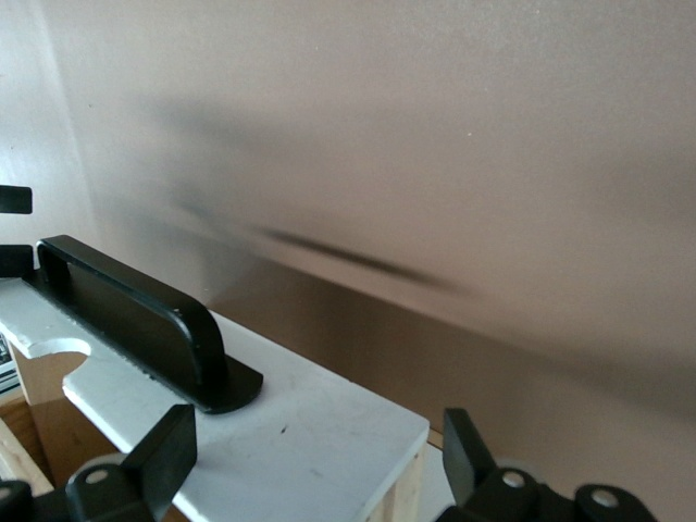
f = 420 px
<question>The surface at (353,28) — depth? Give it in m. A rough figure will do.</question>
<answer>About 0.24 metres.</answer>
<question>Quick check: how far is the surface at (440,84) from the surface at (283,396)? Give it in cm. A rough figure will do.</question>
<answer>About 18 centimetres.</answer>
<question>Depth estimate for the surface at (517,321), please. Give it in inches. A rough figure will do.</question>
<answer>About 9 inches.</answer>
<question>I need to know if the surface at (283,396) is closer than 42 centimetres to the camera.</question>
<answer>Yes.</answer>
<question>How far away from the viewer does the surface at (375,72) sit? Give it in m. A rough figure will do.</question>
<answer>About 0.24 metres.</answer>
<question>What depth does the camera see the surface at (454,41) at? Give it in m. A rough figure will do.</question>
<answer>About 0.21 metres.</answer>
